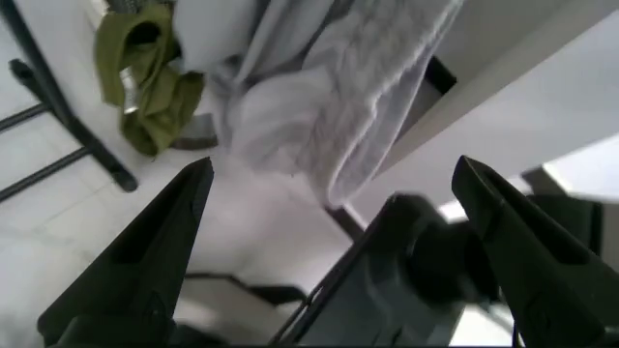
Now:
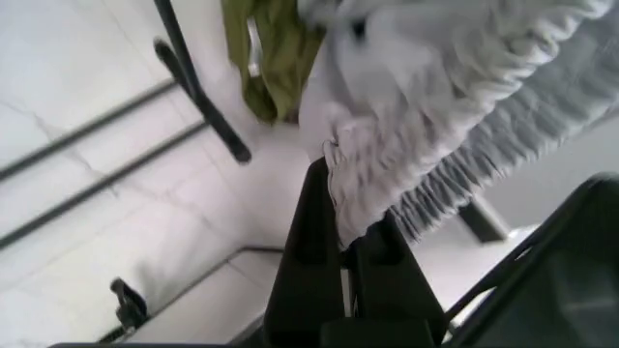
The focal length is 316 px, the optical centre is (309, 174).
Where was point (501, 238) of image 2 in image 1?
hidden
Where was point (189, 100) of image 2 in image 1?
[60, 127]
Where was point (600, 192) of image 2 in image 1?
[397, 202]
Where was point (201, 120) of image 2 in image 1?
[78, 148]
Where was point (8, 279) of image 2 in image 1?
out of view
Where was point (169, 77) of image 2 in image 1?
[34, 102]
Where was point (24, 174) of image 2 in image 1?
out of view
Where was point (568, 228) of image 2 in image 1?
[378, 229]
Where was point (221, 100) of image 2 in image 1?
[100, 128]
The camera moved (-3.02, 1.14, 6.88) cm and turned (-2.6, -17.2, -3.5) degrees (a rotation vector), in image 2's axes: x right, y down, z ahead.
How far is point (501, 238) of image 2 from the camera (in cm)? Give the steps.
Match in image 1: hidden, so can't triangulate
Estimated depth ≈ 68.8 cm
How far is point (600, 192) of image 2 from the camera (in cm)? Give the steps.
Match in image 1: (397, 202)
Lens distortion: small
Corrected for the turn = (397, 202) rotated by (2.6, 17.2, 3.5) degrees = (510, 200)
Parallax in x = 510 - 600 = -90 px
Pixels from centre = 510 - 309 = 201 px
Depth = (focal length * move right - pixels from centre * move ahead) / parallax = (316 * (-3.02) - 201 * 6.88) / (-90) = (-954.32 - 1382.88) / (-90) = -2337.2 / (-90) = 26.0 cm
